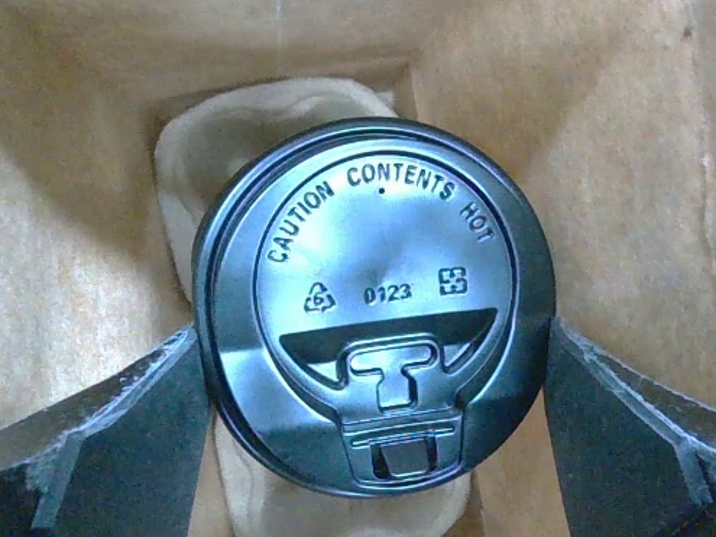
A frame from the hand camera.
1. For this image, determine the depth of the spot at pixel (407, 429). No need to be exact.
Approx. 5 inches
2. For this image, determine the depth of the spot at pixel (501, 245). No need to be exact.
Approx. 5 inches
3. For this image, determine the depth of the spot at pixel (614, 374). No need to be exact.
Approx. 4 inches
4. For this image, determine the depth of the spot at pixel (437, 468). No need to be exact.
Approx. 5 inches
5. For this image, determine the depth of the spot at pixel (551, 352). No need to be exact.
Approx. 5 inches
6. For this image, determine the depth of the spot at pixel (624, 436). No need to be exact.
Approx. 3 inches
